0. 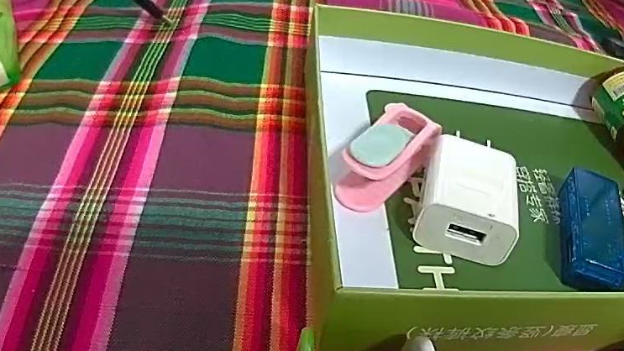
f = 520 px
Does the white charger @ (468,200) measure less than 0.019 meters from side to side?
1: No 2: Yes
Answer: 1
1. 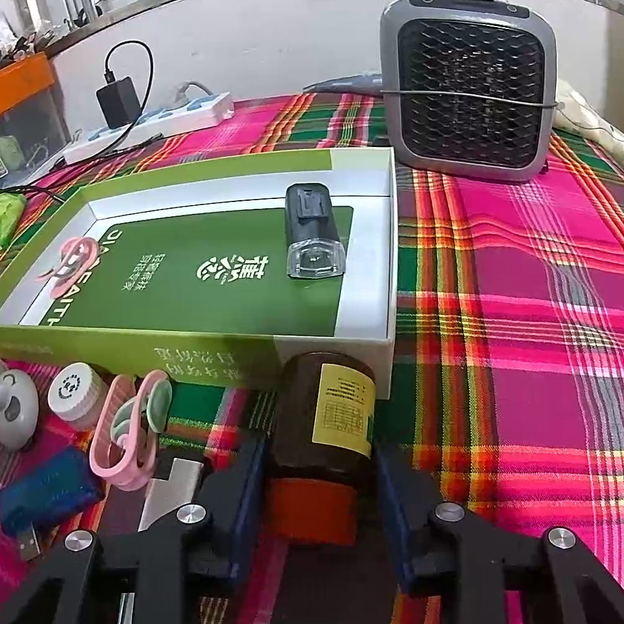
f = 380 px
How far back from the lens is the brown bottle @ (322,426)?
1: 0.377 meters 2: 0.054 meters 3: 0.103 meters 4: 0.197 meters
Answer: 3
